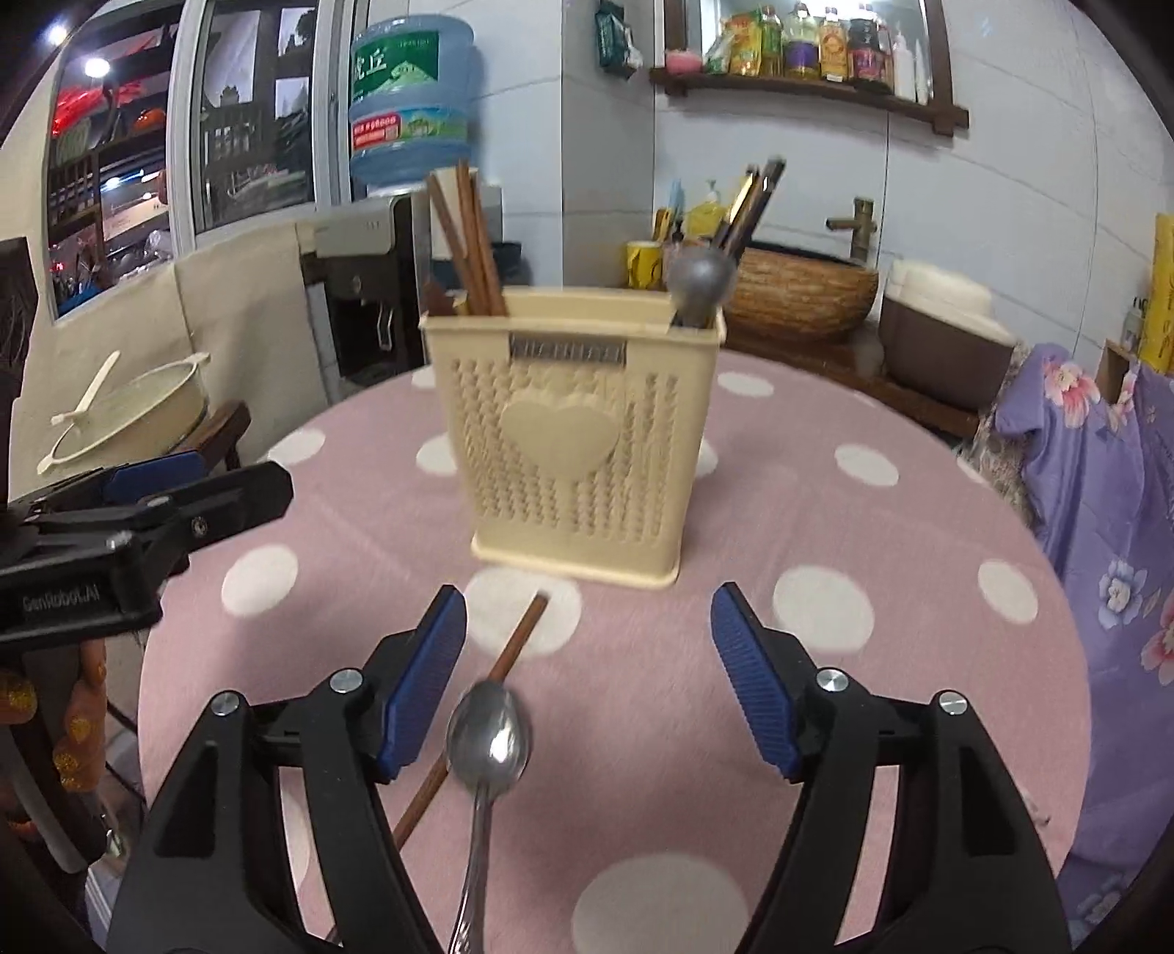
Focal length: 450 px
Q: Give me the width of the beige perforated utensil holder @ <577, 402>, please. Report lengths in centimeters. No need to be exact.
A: 13 cm.
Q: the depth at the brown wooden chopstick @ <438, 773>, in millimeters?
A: 165 mm.
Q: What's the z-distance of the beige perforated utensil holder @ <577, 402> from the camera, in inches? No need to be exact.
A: 8 in.
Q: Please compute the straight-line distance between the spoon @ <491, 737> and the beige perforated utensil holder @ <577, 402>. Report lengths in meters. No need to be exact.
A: 0.16 m.
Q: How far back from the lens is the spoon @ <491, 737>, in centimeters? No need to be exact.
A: 17 cm.
